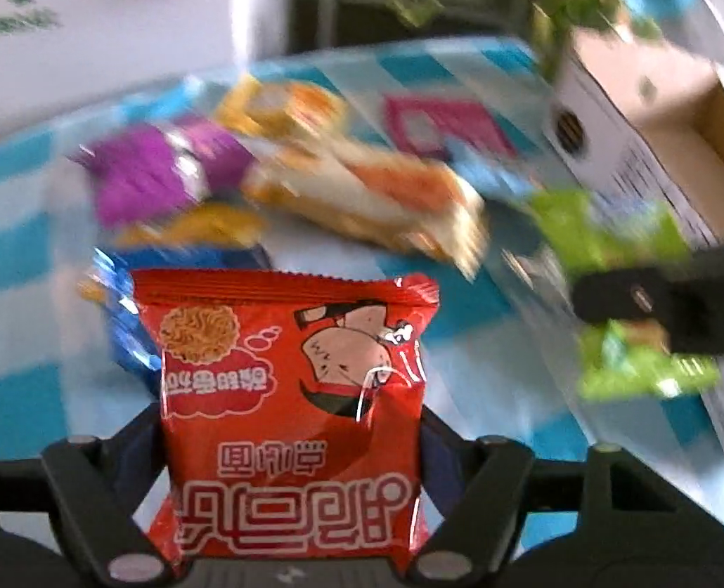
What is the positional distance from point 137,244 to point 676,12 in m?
0.56

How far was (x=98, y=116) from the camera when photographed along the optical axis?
0.34 meters

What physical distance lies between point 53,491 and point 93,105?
1.423ft

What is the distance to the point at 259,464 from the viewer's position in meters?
0.12

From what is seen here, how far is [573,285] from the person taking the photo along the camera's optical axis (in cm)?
16.1

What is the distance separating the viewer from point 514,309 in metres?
0.27

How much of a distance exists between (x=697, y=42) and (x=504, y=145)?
1.141 ft

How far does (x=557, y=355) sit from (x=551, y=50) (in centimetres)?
27.6

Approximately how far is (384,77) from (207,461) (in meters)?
0.37

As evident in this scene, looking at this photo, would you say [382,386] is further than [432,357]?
No

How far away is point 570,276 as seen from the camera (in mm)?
174

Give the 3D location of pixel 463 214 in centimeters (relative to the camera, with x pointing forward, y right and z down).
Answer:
(24.2, 4.8, -3.7)

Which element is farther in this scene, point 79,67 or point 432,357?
point 79,67

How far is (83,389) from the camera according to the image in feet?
0.70

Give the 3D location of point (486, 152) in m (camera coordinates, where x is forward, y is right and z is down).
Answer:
(0.316, 0.080, -0.088)

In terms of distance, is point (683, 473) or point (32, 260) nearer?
point (683, 473)

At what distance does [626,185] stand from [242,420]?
274 mm

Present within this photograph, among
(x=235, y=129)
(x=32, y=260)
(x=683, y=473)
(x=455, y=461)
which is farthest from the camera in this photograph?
(x=235, y=129)

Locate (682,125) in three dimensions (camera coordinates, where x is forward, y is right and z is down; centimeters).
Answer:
(39.5, 29.9, -14.9)

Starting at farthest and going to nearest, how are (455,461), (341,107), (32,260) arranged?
(341,107) → (32,260) → (455,461)

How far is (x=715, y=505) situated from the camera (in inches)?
8.80

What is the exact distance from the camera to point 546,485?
9.0 cm

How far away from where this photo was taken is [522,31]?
592 mm
